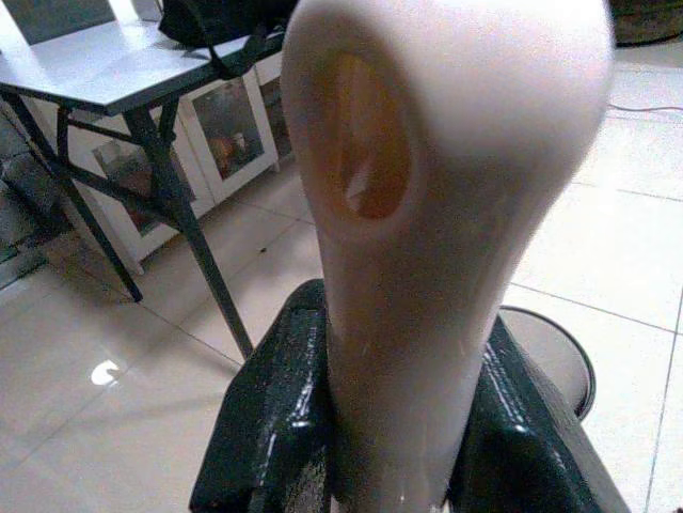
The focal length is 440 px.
[request] The point at (424, 31) is less than 100 millimetres from camera, true?
[reply] Yep
[request] Estimate the camera's range to the point at (66, 190). Report lengths in millimeters. Tell me briefly.
[reply] The point at (66, 190) is at a depth of 999 millimetres.
[request] Please estimate how far the point at (107, 176) lies from the point at (88, 445). Report lengths in millimeters. Answer in a sentence.
[reply] As the crow flies, the point at (107, 176) to the point at (88, 445) is 670 millimetres.
[request] If you measured straight from the point at (650, 389) to the point at (137, 109) with a ruler, what would you get in millimeters? Answer in a sentence.
[reply] distance from the point at (650, 389) to the point at (137, 109) is roughly 984 millimetres
[request] Distance from the point at (568, 346) to the point at (424, 31) in millimeters? Answer in a sentence.
[reply] A string stretched from the point at (424, 31) to the point at (568, 346) would measure 692 millimetres.
[request] What depth would a depth sensor at the camera report for the point at (137, 109) in millimeters? Answer in a sentence.
[reply] Along the camera's viewing axis, the point at (137, 109) is 537 millimetres out.
[request] Estimate the distance from the camera to the point at (107, 176). Report lengths in millimeters. Tell me briefly.
[reply] The depth of the point at (107, 176) is 1168 millimetres.
[request] Tell me the distance from the viewpoint to the point at (568, 346). Report lengths in millimeters. Tell me briefly.
[reply] The point at (568, 346) is at a depth of 641 millimetres.
